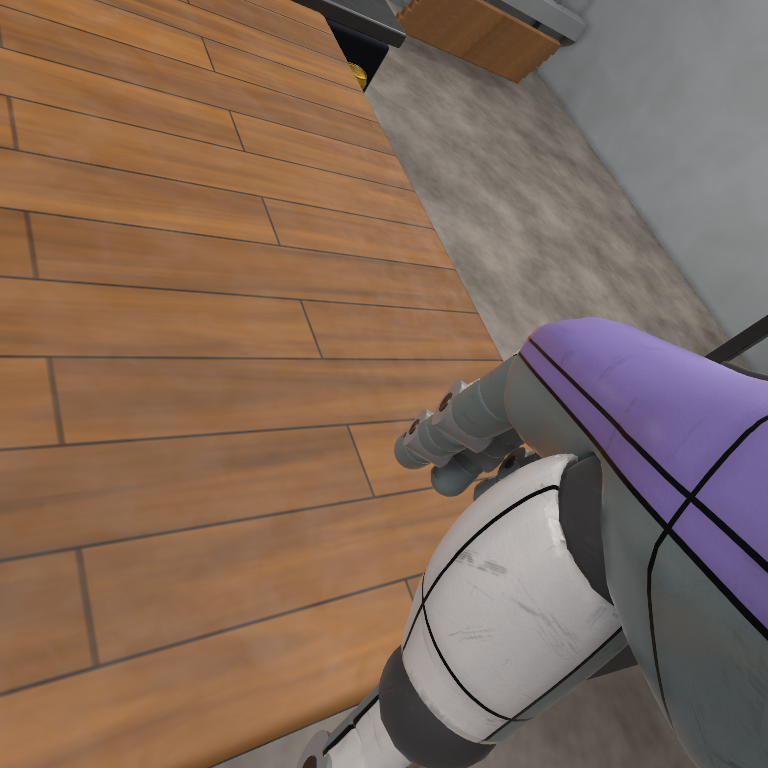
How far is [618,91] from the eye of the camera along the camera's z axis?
14.557 feet

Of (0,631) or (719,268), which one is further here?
(719,268)

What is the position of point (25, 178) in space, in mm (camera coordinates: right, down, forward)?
(-335, -192, 578)

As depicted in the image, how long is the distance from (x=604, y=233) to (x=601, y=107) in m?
1.388

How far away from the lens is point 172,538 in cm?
46.4

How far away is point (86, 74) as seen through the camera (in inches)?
27.78

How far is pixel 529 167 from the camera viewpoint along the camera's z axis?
12.164 feet

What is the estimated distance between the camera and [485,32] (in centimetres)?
372.6

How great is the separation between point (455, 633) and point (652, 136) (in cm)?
486.4

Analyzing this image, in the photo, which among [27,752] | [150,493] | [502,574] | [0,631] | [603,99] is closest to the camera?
[502,574]

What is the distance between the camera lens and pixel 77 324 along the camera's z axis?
20.53 inches

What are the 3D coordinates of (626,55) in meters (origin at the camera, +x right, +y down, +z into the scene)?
(1.722, -2.333, 4.384)

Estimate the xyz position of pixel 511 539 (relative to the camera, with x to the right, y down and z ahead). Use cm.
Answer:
(1.8, 2.2, 8.8)

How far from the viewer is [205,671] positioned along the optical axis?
42.5cm

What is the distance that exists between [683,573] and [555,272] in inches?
125.66

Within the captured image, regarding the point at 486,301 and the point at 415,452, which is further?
the point at 486,301

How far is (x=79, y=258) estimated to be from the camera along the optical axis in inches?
22.04

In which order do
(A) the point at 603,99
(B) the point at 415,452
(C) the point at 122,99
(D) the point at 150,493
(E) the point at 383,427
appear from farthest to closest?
(A) the point at 603,99
(C) the point at 122,99
(E) the point at 383,427
(D) the point at 150,493
(B) the point at 415,452

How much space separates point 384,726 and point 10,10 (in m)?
0.870

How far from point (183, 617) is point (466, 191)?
9.541 ft

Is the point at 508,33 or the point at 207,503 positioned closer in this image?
the point at 207,503

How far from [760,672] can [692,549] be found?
0.041 ft

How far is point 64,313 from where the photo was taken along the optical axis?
521mm
